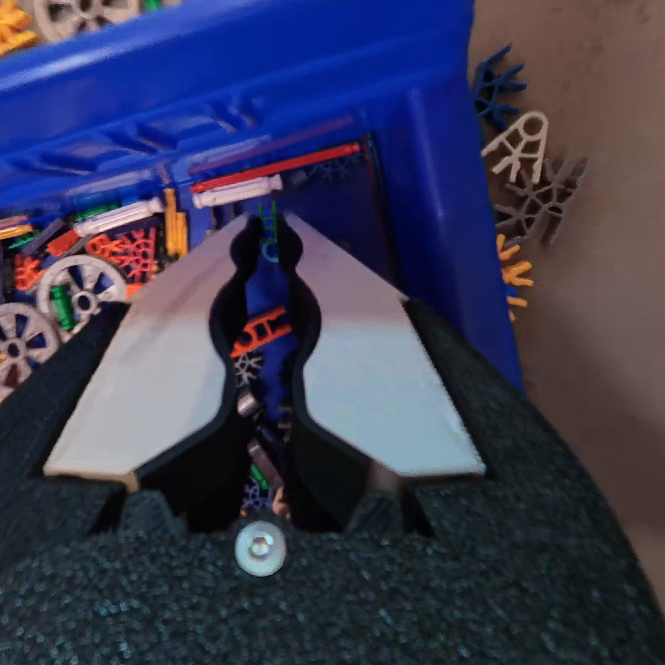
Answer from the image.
Depth-wise, the point at column 161, row 285 or the point at column 509, row 370: which comes first? Reply in plain English. The nearer to the camera, of the point at column 161, row 285 and the point at column 509, row 370, is the point at column 161, row 285.
Depth-wise, the point at column 334, row 177 or the point at column 115, row 163: which comes first? Reply in plain English. The nearer to the camera, of the point at column 334, row 177 and the point at column 115, row 163, is the point at column 115, row 163.
Depth-wise, the point at column 344, row 303 or the point at column 251, row 365: which comes first? Reply in plain English. The nearer to the camera, of the point at column 344, row 303 and the point at column 251, row 365, is the point at column 344, row 303.
Judge whether the point at column 348, row 274 lies more than 5.9 centimetres away from the camera. True or false? True
